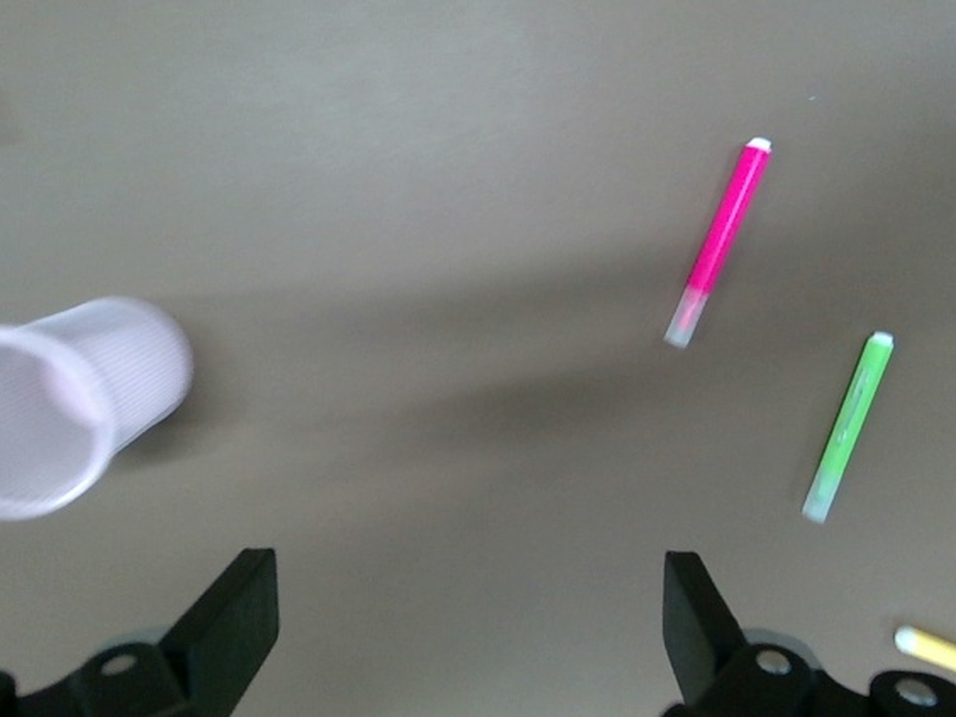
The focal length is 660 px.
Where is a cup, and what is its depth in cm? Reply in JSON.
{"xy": [27, 455], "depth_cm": 34.5}
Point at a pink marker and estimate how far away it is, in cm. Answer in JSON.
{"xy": [755, 156], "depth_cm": 38.8}
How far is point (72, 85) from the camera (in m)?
0.360
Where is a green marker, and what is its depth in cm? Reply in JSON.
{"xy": [878, 344], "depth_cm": 41.8}
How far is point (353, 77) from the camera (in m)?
0.370
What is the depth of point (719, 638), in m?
0.115
